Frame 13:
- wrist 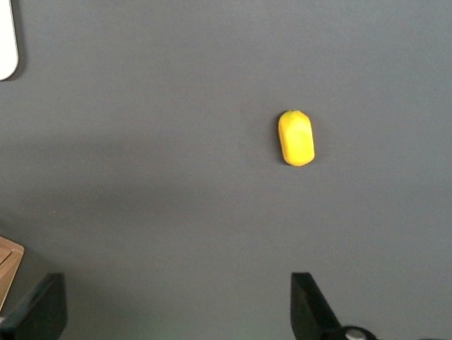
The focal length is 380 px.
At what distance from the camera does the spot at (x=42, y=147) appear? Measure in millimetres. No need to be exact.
560 millimeters
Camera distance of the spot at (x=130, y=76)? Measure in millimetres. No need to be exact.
534 millimeters
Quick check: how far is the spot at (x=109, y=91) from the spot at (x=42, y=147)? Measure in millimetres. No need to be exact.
139 millimeters
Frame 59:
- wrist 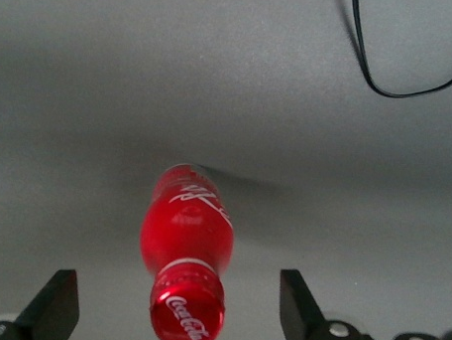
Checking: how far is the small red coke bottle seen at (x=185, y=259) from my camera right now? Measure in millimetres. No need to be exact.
150 millimeters
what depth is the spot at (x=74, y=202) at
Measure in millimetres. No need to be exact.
306 millimeters
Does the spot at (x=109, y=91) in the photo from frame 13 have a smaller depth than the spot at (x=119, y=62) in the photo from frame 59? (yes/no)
no
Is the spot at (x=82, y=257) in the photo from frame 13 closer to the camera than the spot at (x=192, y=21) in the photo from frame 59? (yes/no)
no
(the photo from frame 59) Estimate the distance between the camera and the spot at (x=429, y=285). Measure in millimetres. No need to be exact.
356 millimeters
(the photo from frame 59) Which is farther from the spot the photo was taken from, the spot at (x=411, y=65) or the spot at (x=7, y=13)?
the spot at (x=411, y=65)
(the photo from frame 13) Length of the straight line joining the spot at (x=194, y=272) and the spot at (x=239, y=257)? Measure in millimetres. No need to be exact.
80 millimeters
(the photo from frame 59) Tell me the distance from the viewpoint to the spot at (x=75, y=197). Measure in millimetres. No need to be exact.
305 millimeters
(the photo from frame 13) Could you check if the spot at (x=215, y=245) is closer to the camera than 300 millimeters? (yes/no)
no
